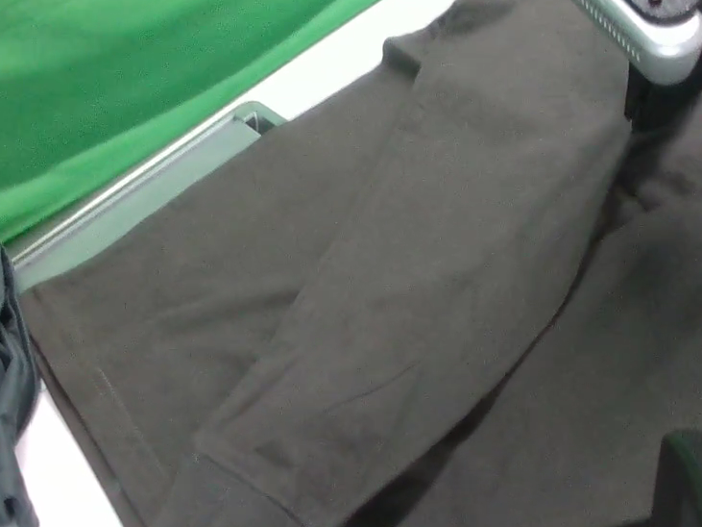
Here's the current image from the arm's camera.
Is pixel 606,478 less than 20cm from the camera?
no

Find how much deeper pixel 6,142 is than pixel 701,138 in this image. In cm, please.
7.7cm

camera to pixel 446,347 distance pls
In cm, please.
44.5cm

